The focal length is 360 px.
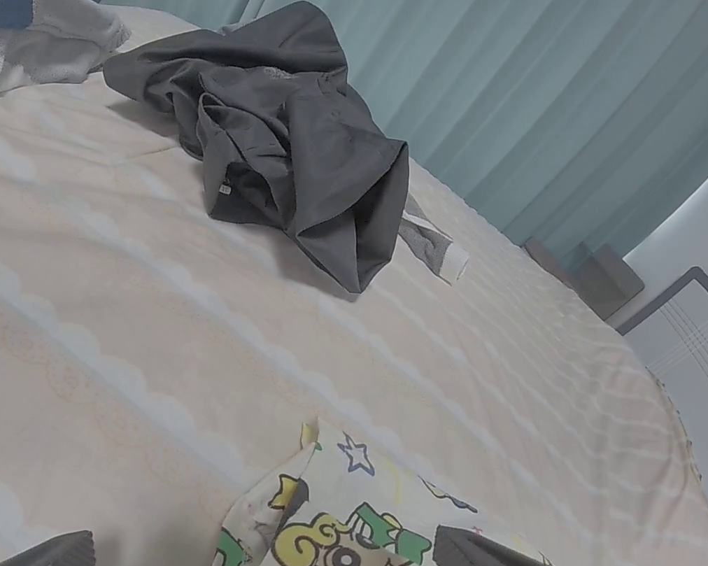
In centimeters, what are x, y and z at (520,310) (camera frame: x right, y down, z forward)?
(31.0, 4.2, 66.9)

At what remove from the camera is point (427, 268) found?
49.2 centimetres

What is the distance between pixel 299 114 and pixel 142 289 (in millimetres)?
169

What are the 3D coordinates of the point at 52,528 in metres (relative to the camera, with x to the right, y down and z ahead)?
(-0.102, 0.083, 0.077)

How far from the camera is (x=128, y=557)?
0.088 m

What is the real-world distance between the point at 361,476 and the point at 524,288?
770 mm

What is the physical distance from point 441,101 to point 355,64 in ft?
1.063

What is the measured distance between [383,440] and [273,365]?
83mm

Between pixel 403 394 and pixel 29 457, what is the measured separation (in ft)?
0.766

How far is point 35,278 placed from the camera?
142 millimetres

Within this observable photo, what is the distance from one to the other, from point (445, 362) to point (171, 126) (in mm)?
367

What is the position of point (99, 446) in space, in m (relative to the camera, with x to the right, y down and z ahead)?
(-0.099, 0.063, 0.110)

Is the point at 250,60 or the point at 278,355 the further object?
the point at 250,60

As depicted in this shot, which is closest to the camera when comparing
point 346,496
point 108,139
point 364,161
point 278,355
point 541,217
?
point 346,496

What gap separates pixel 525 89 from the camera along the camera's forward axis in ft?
4.070

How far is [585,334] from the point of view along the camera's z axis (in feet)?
2.700

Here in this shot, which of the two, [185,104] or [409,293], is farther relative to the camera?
[409,293]

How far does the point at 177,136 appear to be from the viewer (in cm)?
34.0

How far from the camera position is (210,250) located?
24.1 centimetres

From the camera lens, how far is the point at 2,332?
11.2 centimetres

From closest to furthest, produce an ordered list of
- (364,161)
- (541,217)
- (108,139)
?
(364,161)
(108,139)
(541,217)

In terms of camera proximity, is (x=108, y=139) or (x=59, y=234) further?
(x=108, y=139)

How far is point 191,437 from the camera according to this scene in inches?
5.49
